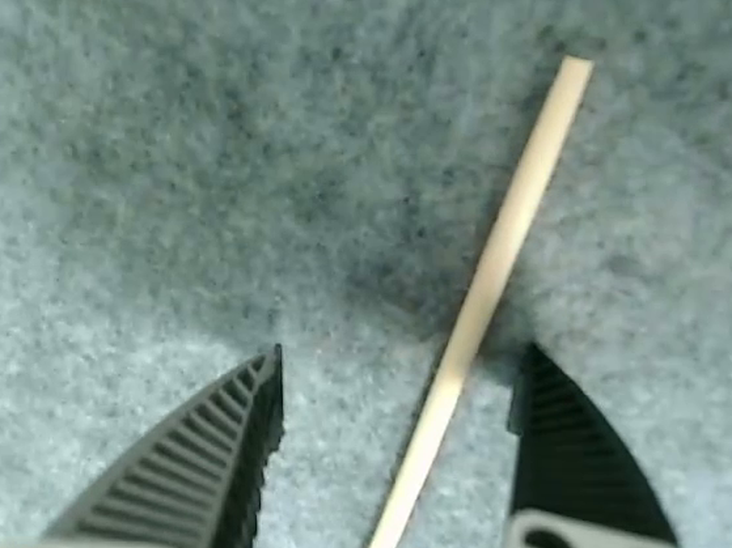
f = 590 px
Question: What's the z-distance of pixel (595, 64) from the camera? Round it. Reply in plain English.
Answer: Around 4 in.

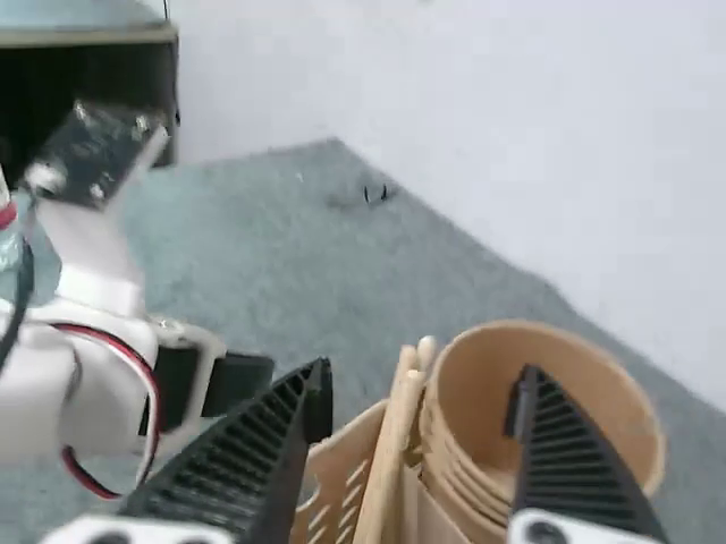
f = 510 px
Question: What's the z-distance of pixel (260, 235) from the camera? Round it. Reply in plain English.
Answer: Around 22 in.

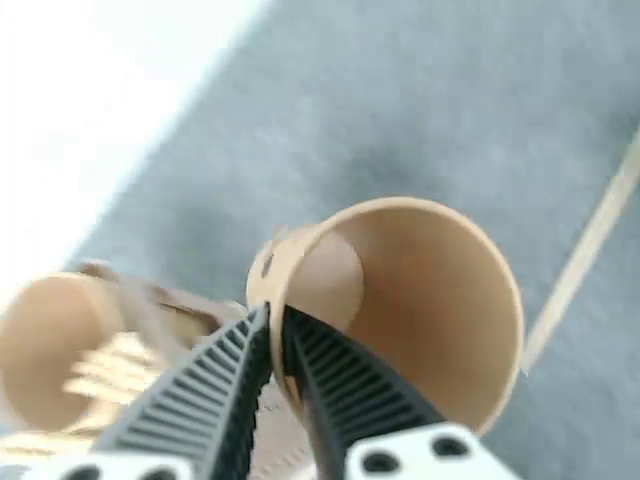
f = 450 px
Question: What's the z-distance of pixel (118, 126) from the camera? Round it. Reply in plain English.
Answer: Around 15 in.

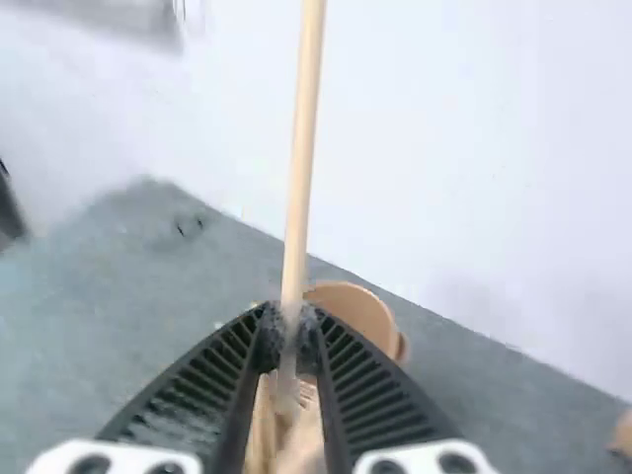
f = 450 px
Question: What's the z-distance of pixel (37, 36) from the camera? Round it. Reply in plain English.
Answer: Around 29 in.

